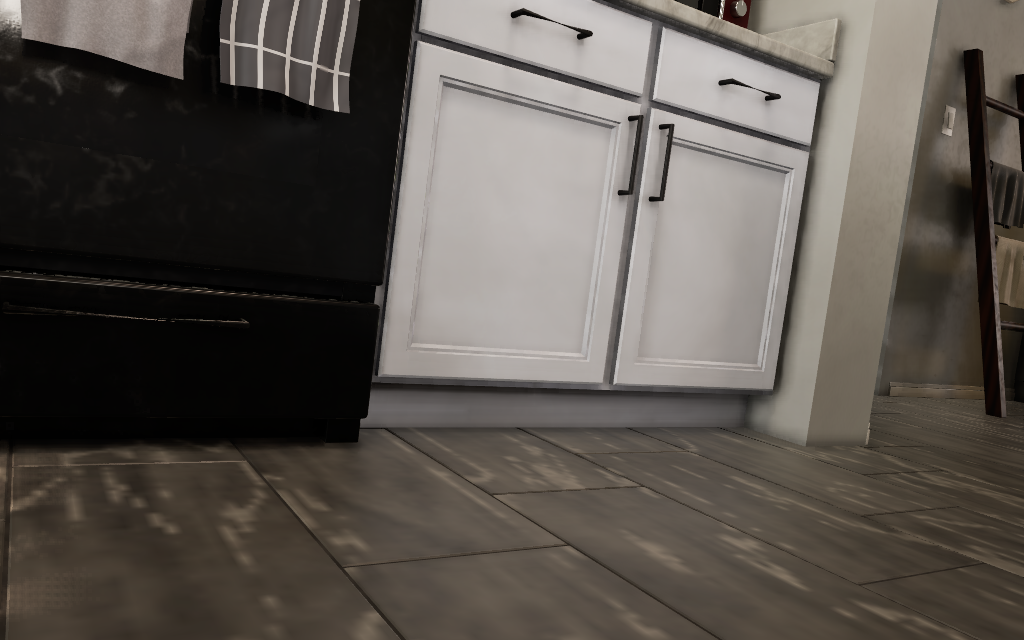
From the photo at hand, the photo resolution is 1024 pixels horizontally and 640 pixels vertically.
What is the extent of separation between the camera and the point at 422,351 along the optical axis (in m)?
1.431

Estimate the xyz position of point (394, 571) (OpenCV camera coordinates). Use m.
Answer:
(-0.125, 0.268, 0.843)

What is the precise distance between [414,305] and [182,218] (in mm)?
423

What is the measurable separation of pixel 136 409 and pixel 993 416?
10.000 feet

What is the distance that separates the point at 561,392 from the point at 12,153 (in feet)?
3.585

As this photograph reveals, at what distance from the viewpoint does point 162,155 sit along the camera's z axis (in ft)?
3.656

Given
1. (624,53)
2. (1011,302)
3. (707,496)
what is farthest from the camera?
(1011,302)

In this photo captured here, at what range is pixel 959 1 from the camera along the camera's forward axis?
3.185 metres

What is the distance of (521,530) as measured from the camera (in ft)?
3.365

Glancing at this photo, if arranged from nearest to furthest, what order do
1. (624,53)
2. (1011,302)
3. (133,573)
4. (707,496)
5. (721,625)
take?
(133,573) < (721,625) < (707,496) < (624,53) < (1011,302)

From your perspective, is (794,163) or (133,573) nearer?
(133,573)

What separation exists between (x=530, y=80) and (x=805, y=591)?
0.986m

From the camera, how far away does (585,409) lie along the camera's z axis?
176.3cm

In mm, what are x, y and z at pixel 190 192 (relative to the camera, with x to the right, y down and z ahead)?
(-463, -184, 1140)

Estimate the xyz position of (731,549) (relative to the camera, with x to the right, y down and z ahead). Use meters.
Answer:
(0.293, 0.307, 1.059)

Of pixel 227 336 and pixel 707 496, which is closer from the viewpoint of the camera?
pixel 227 336

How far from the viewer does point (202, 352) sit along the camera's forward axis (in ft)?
3.861

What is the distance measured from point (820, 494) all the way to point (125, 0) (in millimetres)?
1339

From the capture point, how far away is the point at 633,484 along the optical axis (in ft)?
4.361

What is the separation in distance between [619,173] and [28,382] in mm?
1094

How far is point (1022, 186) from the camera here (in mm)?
3308

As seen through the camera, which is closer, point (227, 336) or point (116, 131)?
point (116, 131)

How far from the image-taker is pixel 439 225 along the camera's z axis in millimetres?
1426
